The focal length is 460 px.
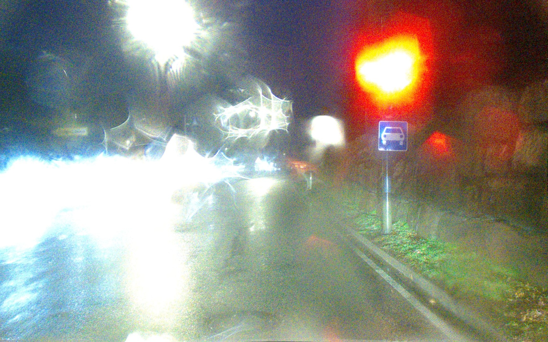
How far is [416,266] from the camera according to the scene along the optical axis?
22.4ft

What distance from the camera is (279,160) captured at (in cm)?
7071

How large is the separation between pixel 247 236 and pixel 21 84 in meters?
12.8

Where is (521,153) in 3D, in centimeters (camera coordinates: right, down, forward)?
(306, -17, 579)

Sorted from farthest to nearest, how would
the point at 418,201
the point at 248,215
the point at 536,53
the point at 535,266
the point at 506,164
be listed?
the point at 536,53 > the point at 248,215 > the point at 418,201 > the point at 506,164 > the point at 535,266

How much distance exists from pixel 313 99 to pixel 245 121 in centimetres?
4657

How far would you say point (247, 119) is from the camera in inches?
2772

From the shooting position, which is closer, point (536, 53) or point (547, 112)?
point (547, 112)

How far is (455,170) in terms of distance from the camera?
7838 millimetres

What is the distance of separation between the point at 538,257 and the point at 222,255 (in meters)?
4.91

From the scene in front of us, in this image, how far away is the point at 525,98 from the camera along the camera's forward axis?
19.1 ft

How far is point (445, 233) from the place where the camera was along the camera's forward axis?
7.72 metres

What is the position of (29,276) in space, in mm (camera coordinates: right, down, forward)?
(-3457, 1427, 6393)

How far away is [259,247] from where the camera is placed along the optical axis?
8.85 m

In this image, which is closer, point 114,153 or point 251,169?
point 114,153

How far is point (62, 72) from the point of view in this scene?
1832 cm

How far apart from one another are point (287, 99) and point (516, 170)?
63.0 ft

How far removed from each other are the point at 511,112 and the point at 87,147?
661 inches

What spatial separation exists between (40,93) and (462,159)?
16441 millimetres

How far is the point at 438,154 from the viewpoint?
378 inches

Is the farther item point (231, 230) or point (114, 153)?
point (114, 153)

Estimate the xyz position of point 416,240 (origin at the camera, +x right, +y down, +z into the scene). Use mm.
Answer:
(2595, 1297, 8655)

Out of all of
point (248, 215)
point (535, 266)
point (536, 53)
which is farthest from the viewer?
point (536, 53)
